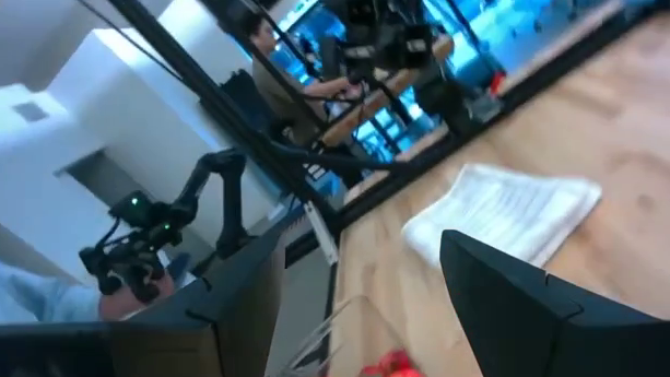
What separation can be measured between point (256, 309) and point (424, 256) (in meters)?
0.482

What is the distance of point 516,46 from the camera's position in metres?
3.101

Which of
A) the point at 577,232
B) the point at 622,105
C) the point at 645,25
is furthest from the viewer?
the point at 645,25

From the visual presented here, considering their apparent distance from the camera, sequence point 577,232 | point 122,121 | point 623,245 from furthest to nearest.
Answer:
point 122,121
point 577,232
point 623,245

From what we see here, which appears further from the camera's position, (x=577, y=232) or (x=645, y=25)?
(x=645, y=25)

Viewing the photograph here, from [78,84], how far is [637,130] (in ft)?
15.427

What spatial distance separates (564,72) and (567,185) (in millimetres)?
387

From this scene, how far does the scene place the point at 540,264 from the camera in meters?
0.390

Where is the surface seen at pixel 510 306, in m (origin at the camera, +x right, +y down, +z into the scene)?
(0.036, 0.024, 0.072)

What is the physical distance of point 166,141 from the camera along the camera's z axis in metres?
3.890

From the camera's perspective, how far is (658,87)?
470 millimetres

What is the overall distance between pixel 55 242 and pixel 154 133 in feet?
4.542

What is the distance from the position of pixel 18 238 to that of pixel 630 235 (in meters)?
4.128

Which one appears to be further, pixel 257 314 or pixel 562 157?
pixel 562 157

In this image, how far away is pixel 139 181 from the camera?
13.439ft

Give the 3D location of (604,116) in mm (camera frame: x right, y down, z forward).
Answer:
(391, -104, 504)

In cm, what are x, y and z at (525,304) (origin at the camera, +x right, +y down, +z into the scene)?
(3.7, 2.2, 6.8)

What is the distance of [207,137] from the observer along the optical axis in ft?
12.923

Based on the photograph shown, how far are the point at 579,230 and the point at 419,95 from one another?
1.314ft

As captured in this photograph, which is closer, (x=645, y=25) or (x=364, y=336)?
(x=364, y=336)

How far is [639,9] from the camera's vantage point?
0.615m

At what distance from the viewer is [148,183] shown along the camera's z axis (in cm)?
409.0

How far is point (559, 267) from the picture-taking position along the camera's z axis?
38.1cm
